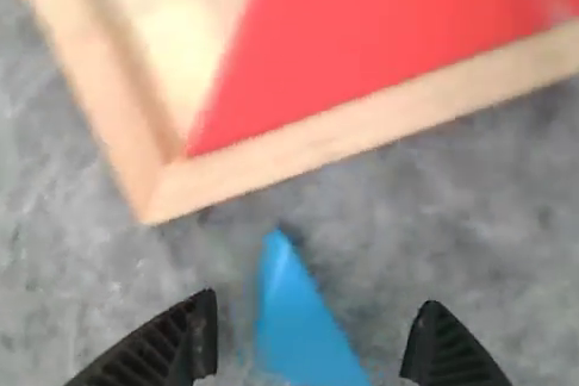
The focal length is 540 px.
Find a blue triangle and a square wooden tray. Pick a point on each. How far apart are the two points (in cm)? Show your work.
Blue triangle: at (302, 344), depth ≈ 11.9 cm
Square wooden tray: at (138, 88), depth ≈ 9.8 cm
Offset across the image ≈ 6.1 cm
Depth offset = 11.9 − 9.8 = 2.1 cm
Straight-line distance = √(offset across the image² + depth offset²) = √(6.1² + 2.1²) = 6.5 cm
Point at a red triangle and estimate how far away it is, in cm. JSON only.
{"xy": [349, 17], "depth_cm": 9.7}
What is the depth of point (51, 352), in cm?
12.4
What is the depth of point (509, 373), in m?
0.14
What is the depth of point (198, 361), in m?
0.11
